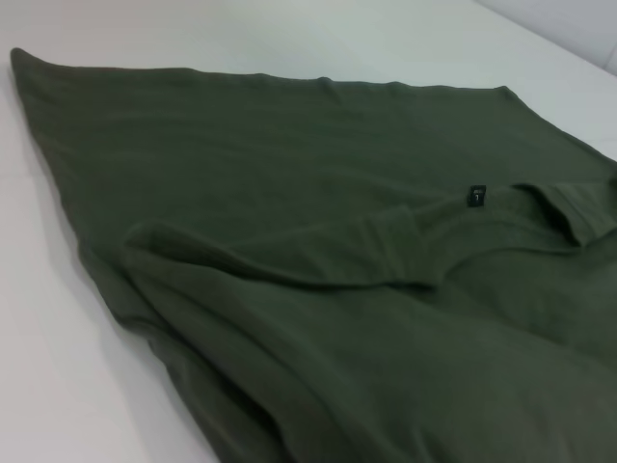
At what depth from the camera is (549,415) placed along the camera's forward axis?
0.886ft

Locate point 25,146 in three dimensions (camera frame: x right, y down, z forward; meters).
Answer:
(-0.163, -0.053, 0.350)

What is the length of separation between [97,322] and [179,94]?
0.821 feet

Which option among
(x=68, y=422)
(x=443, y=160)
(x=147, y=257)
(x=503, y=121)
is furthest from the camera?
(x=503, y=121)

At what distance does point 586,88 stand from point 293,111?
0.488 meters

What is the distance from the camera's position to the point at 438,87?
628 millimetres

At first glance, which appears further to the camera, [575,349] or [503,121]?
[503,121]

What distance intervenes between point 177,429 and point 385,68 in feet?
1.651

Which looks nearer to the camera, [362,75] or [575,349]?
[575,349]

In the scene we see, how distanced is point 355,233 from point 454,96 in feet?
1.056

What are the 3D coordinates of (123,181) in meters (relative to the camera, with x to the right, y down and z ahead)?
(-0.103, -0.031, 0.342)

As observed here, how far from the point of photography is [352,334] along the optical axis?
28.2 centimetres

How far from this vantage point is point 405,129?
51.2cm

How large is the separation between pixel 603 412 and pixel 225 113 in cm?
31.7

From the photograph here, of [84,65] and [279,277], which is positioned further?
[84,65]

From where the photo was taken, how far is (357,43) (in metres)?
0.685

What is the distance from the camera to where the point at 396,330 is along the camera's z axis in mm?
291

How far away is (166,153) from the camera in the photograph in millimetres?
379

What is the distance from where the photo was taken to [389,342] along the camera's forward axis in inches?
11.11

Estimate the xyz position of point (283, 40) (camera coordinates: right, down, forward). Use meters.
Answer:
(-0.019, -0.208, 0.628)

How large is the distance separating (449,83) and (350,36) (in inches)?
5.37

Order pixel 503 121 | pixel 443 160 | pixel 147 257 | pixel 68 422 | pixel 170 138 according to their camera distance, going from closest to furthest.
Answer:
pixel 68 422
pixel 147 257
pixel 170 138
pixel 443 160
pixel 503 121

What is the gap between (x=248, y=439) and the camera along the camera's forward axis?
0.729 ft
